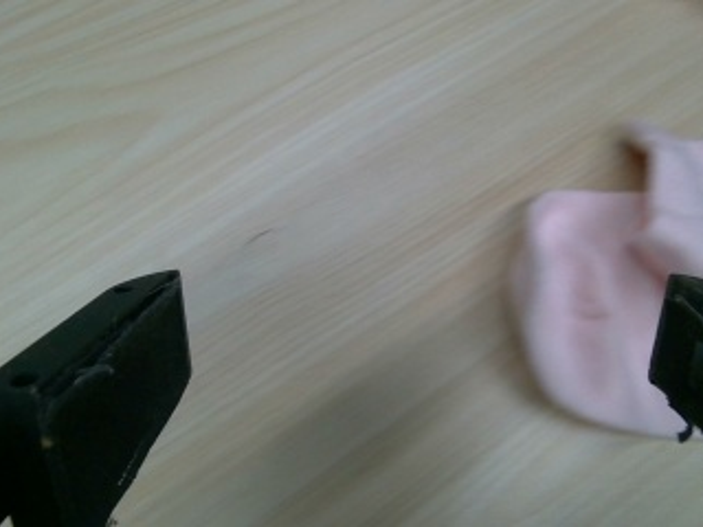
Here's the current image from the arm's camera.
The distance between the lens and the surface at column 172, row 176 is 16.3 centimetres.
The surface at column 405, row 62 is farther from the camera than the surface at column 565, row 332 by 3.7 centimetres.
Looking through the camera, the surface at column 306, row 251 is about 15.7 centimetres away.
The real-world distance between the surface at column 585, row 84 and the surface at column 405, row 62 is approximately 7.1 centimetres.
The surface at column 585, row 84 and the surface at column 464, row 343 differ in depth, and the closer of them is the surface at column 464, row 343.
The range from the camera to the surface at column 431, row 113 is 17.4 centimetres.
